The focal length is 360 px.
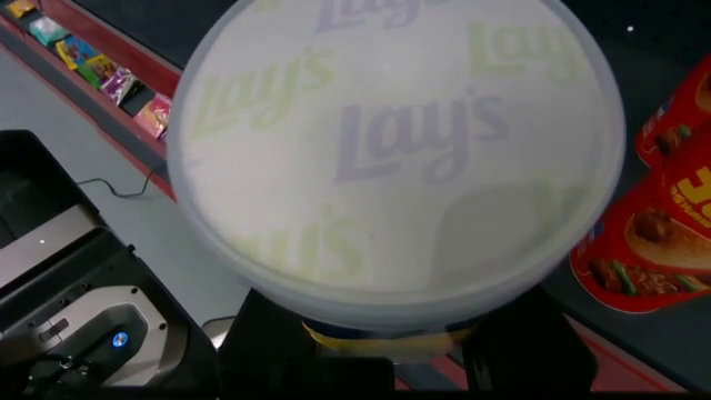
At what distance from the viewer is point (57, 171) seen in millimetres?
514

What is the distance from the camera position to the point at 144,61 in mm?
421

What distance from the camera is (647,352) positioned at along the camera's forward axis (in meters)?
0.23

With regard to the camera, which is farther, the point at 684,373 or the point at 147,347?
the point at 147,347

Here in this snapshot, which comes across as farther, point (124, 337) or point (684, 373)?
point (124, 337)

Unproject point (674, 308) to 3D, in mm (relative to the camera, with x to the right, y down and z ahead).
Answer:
(210, 72, 239)

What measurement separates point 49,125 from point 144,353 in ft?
5.39

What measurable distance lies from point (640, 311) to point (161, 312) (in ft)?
1.46

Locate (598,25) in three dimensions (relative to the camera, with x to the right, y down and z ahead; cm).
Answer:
(25.4, -18.1, 37.9)

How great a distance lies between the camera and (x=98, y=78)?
1009 millimetres

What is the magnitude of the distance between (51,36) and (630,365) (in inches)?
58.71

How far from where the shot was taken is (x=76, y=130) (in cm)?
151.7

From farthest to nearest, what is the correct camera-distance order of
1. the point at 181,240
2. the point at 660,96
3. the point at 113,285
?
the point at 181,240, the point at 113,285, the point at 660,96

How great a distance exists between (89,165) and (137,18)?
1.26 meters

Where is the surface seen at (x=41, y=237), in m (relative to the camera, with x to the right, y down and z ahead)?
(-0.383, 0.047, 0.448)

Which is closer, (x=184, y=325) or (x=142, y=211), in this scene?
(x=184, y=325)

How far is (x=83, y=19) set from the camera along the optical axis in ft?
1.53

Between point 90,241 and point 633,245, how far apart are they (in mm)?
547

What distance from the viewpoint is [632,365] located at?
23.0 cm

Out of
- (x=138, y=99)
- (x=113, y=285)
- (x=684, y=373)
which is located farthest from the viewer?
(x=138, y=99)

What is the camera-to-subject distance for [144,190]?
1373 millimetres

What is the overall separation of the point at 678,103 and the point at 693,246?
157mm

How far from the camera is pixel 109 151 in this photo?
1.45 m
